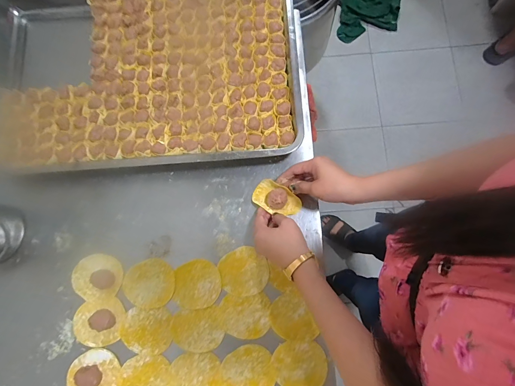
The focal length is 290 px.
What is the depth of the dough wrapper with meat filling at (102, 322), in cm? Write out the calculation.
Edges: (72, 320), (124, 320)
Real size: about 8.5 cm
Size in pixels = 124 - 72 = 52 px
Distance from the camera = focal length * real size / size in pixels = 290 * 8.5 / 52 = 47.4 cm
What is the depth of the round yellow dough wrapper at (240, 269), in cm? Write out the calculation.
Edges: (244, 246), (244, 298)
Real size: about 8.8 cm
Size in pixels = 298 - 246 = 52 px
Distance from the camera = focal length * real size / size in pixels = 290 * 8.8 / 52 = 49.1 cm
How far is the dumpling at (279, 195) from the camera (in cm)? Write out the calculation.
Edges: (254, 189), (299, 211)
Real size: about 8.7 cm
Size in pixels = sqrt((299 - 254)^2 + (211 - 189)^2) = 50 px
Distance from the camera = focal length * real size / size in pixels = 290 * 8.7 / 50 = 50.5 cm
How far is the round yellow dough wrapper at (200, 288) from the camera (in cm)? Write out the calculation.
Edges: (197, 259), (197, 309)
Real size: about 8.5 cm
Size in pixels = 309 - 259 = 50 px
Distance from the camera = focal length * real size / size in pixels = 290 * 8.5 / 50 = 49.3 cm
